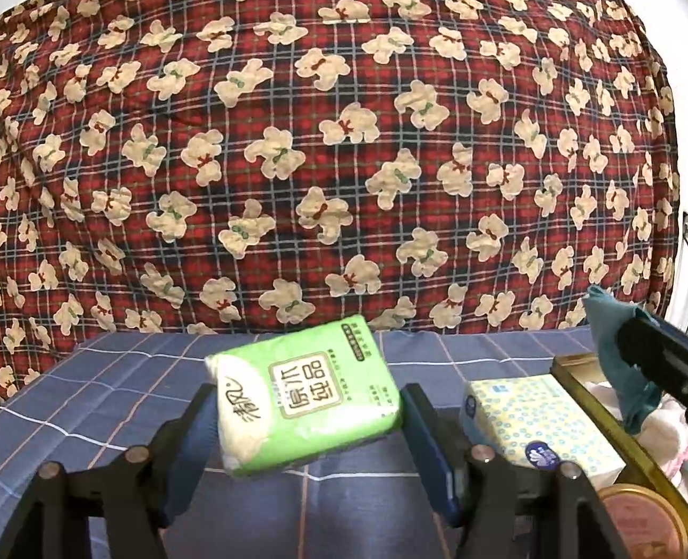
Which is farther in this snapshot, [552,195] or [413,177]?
[552,195]

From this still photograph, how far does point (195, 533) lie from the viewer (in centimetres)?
14.0

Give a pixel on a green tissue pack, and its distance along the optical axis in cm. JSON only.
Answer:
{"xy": [306, 396], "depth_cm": 10.7}

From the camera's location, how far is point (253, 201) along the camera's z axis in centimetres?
40.2

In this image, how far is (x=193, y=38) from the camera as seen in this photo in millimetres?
351

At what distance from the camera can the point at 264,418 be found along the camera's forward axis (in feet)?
0.327

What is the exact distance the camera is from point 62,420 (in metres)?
0.210

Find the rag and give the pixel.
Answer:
(617, 362)

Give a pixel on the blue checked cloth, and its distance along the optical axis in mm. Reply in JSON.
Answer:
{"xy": [106, 421], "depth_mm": 229}

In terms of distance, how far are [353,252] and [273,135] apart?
0.189 metres

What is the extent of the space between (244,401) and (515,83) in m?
0.547

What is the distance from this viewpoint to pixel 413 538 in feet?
0.495

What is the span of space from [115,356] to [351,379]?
1.339 feet

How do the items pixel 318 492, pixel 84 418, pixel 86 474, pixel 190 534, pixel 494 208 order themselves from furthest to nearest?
pixel 494 208 > pixel 84 418 > pixel 318 492 > pixel 190 534 > pixel 86 474

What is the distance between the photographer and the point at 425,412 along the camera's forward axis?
0.098 m

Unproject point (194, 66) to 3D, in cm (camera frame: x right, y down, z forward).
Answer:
(-20.0, -31.1, 35.4)

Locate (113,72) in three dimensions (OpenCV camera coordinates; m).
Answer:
(-0.341, -0.337, 0.331)

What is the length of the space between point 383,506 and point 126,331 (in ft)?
1.595

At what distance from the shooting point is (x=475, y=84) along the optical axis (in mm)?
387

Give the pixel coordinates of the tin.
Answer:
(645, 538)

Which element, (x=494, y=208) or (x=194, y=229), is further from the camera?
(x=494, y=208)
